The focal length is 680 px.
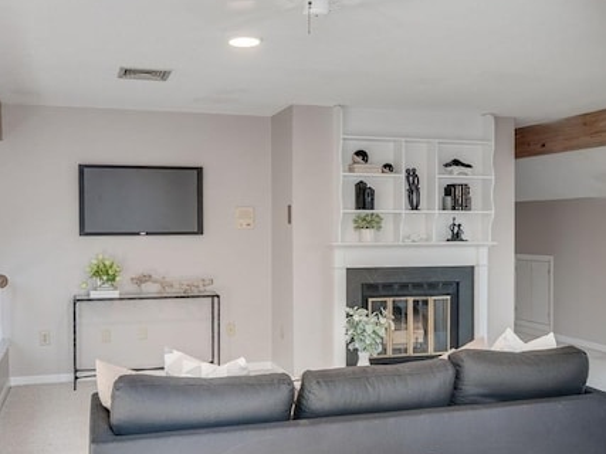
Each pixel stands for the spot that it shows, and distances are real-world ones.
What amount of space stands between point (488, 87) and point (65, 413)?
152 inches

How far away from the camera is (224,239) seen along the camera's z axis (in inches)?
244

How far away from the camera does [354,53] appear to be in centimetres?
402

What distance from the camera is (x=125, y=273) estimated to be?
5.95 m

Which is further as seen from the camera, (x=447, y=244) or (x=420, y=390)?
(x=447, y=244)

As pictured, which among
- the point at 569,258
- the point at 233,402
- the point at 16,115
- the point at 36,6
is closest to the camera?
the point at 233,402

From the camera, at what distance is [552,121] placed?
21.2 feet

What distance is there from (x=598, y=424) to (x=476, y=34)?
6.69ft

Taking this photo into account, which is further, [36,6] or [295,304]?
[295,304]

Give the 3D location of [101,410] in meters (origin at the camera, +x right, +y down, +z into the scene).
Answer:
(-0.77, 0.70, 2.59)

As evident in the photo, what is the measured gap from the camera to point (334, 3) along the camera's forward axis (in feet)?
10.3

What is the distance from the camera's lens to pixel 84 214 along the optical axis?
5.81m

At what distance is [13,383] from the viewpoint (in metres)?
5.68

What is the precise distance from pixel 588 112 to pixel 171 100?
358 cm

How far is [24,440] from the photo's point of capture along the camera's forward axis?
4268 millimetres

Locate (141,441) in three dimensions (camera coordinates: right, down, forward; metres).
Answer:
(-0.55, 0.73, 2.30)

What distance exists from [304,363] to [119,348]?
5.33 ft

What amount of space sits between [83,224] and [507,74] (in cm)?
361

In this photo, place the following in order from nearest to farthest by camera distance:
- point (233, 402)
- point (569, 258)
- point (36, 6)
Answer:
point (233, 402) → point (36, 6) → point (569, 258)

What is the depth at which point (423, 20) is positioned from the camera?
339 cm

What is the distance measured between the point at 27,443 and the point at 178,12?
9.12 ft

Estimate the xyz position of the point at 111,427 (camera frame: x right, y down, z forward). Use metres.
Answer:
(-0.68, 0.71, 2.40)
